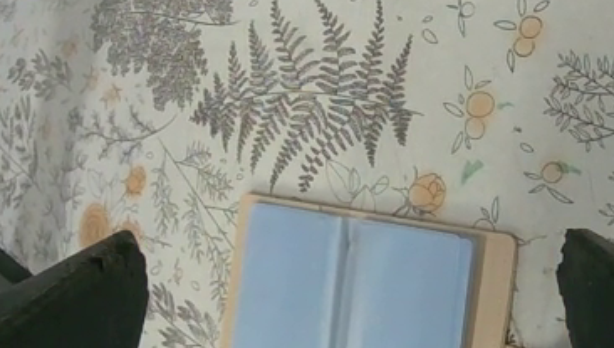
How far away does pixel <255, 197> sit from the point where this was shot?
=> 37.6 cm
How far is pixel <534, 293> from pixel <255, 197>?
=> 15.7 cm
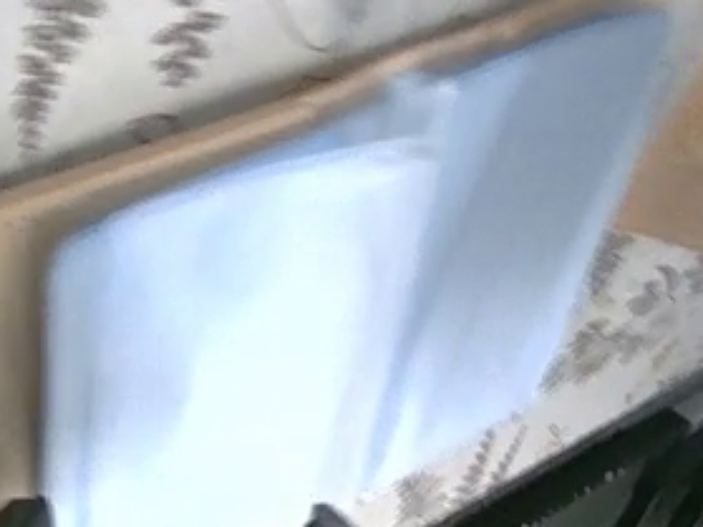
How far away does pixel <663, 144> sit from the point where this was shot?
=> 27.4 cm
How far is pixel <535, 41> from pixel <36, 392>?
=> 10.2 cm
